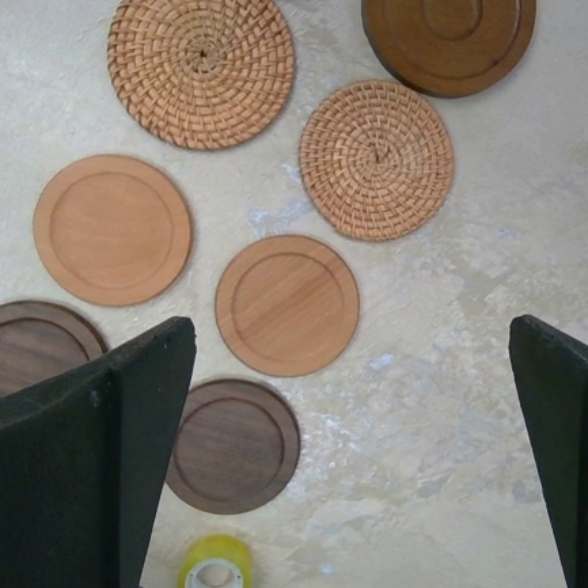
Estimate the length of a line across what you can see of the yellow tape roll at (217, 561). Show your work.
Real span ≈ 4.2 cm
Endpoints: (184, 561), (250, 561)
Span in the image = 250 − 184 = 66 px
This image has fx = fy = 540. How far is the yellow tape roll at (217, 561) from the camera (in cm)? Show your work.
Depth = focal length × real span ÷ span in the image = 540 × 4.2 ÷ 66 = 34.4 cm
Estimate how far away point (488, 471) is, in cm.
37.4
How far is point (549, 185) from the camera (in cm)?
35.9
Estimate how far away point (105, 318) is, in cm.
32.6
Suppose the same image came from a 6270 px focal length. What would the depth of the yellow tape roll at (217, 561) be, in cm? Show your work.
Depth = focal length × real span ÷ span in the image = 6270 × 4.2 ÷ 66 = 399.0 cm
